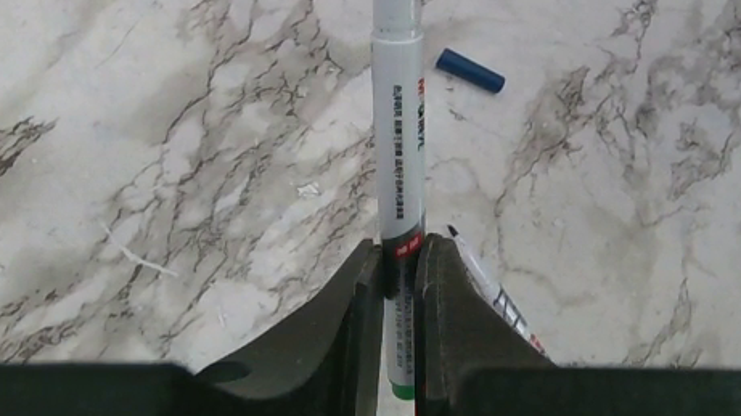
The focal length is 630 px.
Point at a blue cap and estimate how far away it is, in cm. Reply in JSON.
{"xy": [468, 71], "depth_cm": 36.4}
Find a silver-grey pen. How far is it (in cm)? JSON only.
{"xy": [397, 55], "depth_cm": 11.4}
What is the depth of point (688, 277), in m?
0.374
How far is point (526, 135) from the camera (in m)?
0.372
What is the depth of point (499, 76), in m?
0.369
